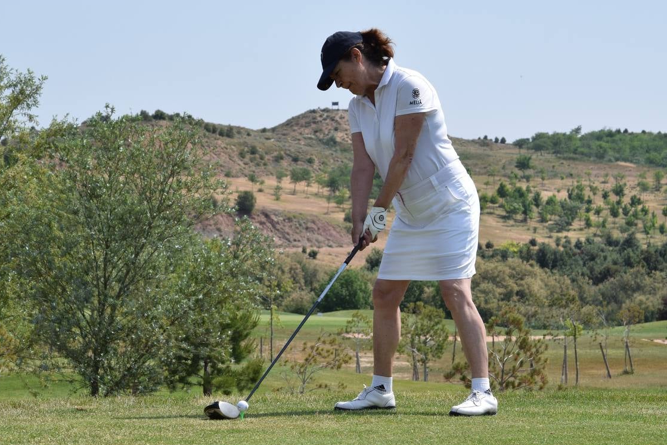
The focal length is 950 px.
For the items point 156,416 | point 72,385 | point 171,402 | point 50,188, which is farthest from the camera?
point 72,385

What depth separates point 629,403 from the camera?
6.96 m

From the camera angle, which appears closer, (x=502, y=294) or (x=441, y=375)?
(x=441, y=375)

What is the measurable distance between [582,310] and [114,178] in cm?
4697

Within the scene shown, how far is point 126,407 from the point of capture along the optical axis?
6.83 m

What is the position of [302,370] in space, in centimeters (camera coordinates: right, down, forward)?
(-112, 537, 3464)

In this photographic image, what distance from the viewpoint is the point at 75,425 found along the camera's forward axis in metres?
5.56

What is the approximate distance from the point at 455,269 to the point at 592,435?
1422 mm

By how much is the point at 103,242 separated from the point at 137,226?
656 millimetres

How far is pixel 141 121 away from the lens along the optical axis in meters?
19.4

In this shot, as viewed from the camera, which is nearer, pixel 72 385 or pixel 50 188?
pixel 50 188

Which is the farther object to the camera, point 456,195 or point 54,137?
point 54,137

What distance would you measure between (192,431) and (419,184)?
207 cm

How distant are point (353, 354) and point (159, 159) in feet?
143

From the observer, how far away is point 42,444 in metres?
4.86

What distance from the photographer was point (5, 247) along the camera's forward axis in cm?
1757

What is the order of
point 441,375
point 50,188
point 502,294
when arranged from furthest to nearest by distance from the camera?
point 502,294 → point 441,375 → point 50,188

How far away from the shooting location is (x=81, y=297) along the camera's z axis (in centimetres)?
1668

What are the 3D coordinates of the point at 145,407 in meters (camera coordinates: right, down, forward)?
(-1.33, 1.31, 6.78)

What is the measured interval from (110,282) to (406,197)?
1206 centimetres

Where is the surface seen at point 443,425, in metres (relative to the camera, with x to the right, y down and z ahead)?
(0.62, 1.14, 5.35)

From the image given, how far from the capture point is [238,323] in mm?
32545

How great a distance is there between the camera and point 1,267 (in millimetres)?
19447
